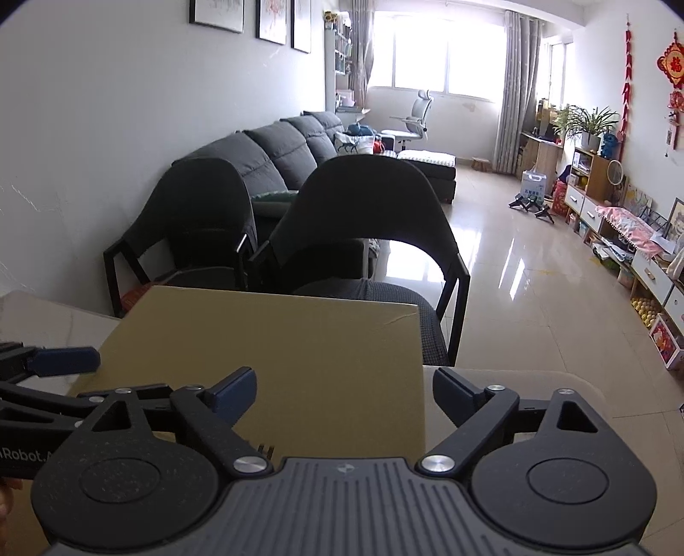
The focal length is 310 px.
In terms of distance from the camera, by what margin does the grey sofa at (274,158) exceed the box at (278,342)? I need it in cm. Round it.
Answer: 143 cm.
which of point (411,491) and point (579,249) does the camera see from farther away
Answer: Point (579,249).
What depth would a depth sensor at the camera report for point (229,127)? I need it in cm. Round it.
Answer: 143 cm.
